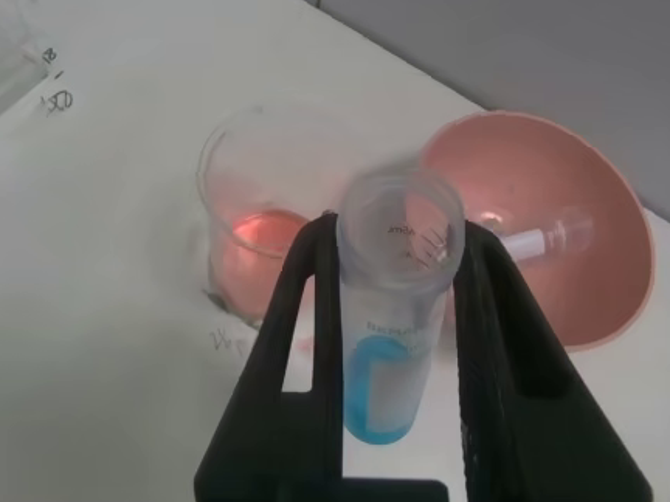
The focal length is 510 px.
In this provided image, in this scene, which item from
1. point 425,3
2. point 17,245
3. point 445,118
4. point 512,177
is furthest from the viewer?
point 445,118

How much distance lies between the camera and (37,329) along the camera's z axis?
0.917ft

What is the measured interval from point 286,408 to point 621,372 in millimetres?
331

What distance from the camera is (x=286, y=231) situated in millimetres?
326

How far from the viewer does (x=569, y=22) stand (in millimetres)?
320

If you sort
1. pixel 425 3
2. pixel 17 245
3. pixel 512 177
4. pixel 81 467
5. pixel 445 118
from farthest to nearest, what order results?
pixel 445 118
pixel 425 3
pixel 512 177
pixel 17 245
pixel 81 467

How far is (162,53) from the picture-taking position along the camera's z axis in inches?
14.57

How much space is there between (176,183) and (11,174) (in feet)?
0.315

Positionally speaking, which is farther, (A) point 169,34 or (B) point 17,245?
(A) point 169,34

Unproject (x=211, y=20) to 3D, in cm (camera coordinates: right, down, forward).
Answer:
(-9.4, -17.7, 39.1)

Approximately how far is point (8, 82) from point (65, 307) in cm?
15.5

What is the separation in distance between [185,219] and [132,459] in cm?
14.1

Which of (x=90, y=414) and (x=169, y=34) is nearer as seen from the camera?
(x=90, y=414)

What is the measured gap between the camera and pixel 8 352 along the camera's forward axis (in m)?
0.272

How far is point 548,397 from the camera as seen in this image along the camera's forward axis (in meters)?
0.078

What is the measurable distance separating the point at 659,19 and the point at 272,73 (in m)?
0.256

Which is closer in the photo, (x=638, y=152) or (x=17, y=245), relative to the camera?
(x=17, y=245)

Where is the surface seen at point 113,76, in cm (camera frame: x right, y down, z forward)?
(-15.3, -12.1, 35.5)

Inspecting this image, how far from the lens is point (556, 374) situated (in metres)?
0.080

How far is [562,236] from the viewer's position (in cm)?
33.3

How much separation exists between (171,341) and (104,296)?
0.047 m

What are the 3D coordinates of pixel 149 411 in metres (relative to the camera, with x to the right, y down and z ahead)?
(-0.099, 0.086, 0.272)

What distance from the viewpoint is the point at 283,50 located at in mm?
392
